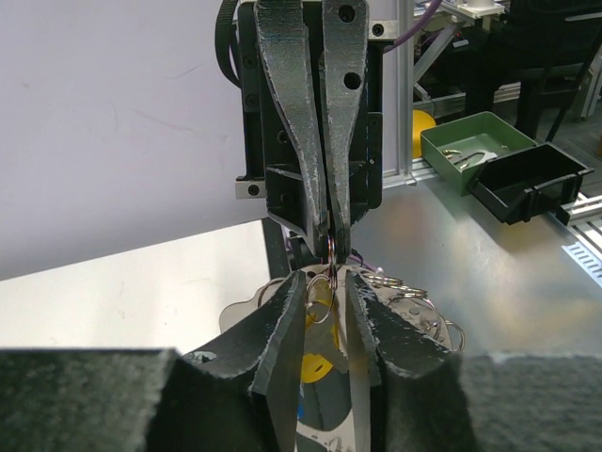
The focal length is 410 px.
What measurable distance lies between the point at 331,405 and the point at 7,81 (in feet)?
2.348

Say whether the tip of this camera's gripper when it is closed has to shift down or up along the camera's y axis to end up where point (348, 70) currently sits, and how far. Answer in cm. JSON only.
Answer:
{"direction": "up", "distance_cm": 8.9}

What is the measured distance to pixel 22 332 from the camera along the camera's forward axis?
28.65 inches

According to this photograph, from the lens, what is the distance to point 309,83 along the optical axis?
17.9 cm

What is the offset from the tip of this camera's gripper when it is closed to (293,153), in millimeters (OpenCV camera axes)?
(-13, -56, 58)

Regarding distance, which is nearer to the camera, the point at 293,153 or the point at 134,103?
the point at 293,153

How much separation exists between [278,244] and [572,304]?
50.4 cm

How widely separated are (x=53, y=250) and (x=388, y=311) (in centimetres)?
95.6

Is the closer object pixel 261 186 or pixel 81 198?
pixel 261 186

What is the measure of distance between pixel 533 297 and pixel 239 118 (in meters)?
0.600

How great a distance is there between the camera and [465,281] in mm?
650

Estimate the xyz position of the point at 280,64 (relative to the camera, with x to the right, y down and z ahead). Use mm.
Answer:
(-9, -71, 180)

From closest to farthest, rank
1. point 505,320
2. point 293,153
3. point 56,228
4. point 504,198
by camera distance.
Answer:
point 293,153
point 505,320
point 504,198
point 56,228

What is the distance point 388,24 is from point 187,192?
71.3 cm

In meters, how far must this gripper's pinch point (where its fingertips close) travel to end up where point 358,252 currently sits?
0.593

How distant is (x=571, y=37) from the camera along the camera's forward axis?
1505mm

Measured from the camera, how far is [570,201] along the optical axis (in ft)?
2.347

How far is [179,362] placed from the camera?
0.034 m

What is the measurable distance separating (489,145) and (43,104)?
0.898 m

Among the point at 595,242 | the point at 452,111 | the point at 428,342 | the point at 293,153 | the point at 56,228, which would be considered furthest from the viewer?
the point at 452,111

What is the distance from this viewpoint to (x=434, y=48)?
2215 mm

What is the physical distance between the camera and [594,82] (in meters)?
2.362

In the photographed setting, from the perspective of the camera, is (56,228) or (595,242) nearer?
(595,242)

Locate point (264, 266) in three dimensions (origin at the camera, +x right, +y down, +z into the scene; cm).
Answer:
(-6.5, 7.5, 75.3)

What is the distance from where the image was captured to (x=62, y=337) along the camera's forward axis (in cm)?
70.1

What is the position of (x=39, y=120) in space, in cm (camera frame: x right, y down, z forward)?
(-45.1, -18.3, 73.6)

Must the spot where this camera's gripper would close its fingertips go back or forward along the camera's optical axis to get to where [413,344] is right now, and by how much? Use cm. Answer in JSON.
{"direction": "back", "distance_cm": 6.9}
